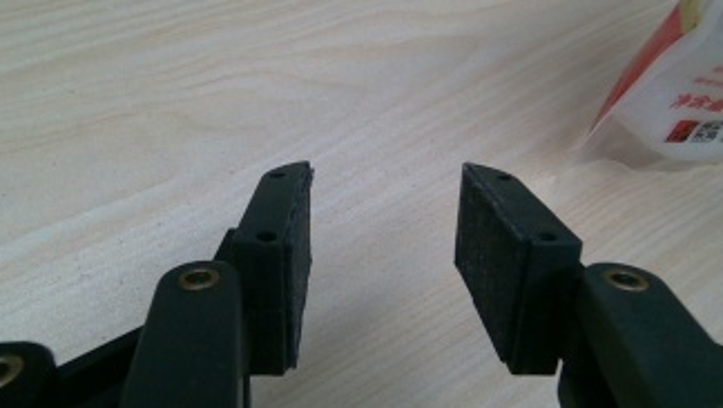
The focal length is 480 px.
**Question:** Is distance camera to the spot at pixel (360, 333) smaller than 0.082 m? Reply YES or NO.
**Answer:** NO

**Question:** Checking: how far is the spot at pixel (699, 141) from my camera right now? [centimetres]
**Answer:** ~15.8 cm

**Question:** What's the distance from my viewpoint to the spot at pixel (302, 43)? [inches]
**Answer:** ~6.9 in

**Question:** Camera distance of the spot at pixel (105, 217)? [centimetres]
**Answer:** ~13.4 cm

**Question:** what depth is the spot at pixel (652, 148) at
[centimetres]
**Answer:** ~16.1 cm

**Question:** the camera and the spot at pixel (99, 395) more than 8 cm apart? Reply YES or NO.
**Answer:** NO

